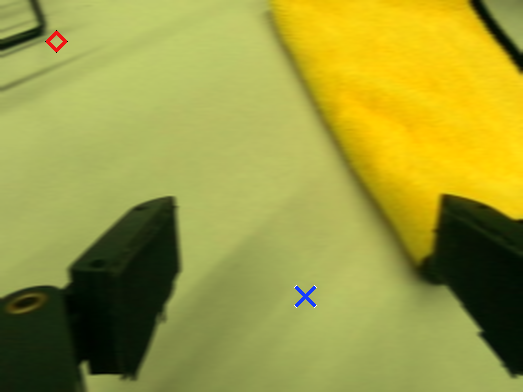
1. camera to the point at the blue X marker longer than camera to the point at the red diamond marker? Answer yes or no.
No.
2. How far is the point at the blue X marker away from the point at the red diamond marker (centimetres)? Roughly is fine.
19
